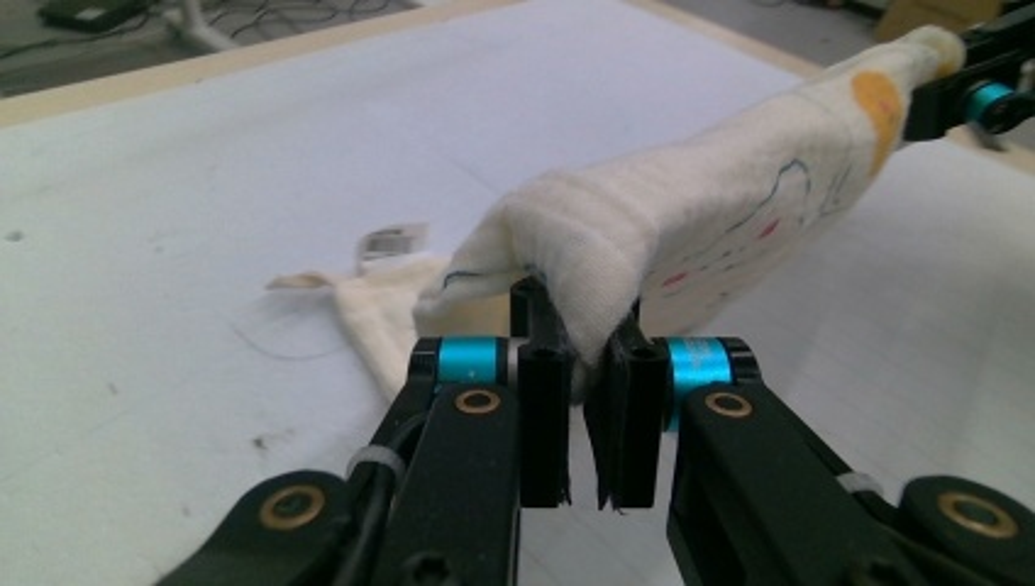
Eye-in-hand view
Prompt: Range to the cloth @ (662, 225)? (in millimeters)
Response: 107

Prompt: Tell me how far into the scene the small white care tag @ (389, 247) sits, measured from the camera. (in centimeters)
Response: 24.1

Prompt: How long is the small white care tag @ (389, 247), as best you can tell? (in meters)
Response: 0.034

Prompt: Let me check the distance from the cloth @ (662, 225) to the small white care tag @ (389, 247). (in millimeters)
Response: 160

